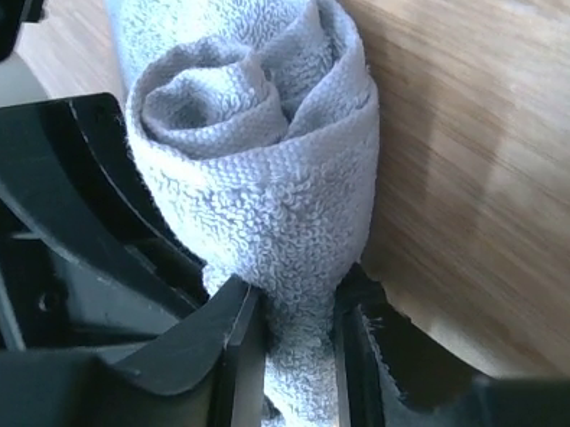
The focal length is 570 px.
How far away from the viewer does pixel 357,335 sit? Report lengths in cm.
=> approx. 11.1 cm
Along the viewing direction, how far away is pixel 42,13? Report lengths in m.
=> approx. 0.204 m
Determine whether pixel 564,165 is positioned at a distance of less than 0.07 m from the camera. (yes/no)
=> no
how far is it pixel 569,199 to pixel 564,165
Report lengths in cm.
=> approx. 0.6 cm
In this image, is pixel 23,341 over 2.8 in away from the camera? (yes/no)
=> yes
